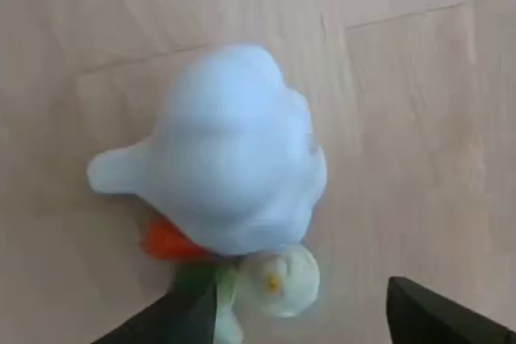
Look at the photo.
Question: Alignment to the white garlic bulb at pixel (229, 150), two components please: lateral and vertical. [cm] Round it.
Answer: left by 2 centimeters / up by 4 centimeters

